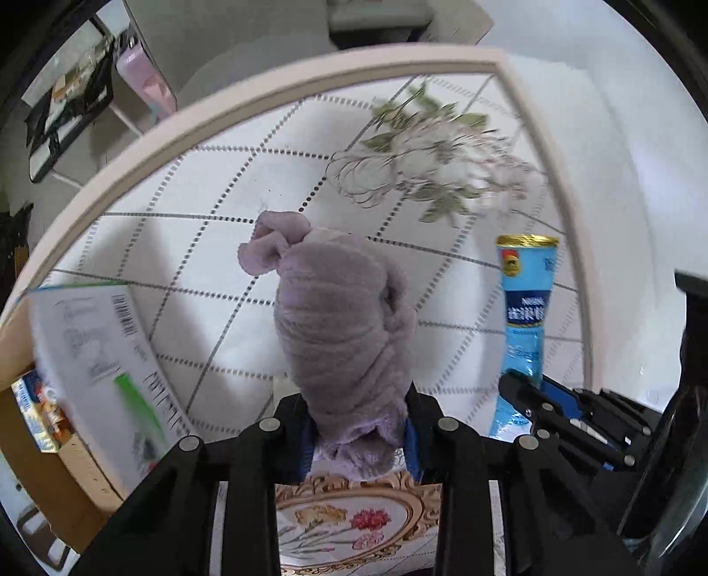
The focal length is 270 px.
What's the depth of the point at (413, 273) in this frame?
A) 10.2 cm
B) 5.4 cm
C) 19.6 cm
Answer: C)
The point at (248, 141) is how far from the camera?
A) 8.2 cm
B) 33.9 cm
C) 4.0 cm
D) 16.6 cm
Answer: D)
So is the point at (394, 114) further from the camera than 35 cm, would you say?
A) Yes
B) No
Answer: B)
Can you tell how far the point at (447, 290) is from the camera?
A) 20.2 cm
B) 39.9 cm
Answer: A)
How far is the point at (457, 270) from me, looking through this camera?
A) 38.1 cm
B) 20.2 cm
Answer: B)
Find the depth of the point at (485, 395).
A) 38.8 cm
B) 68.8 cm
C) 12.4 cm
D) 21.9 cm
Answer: D)
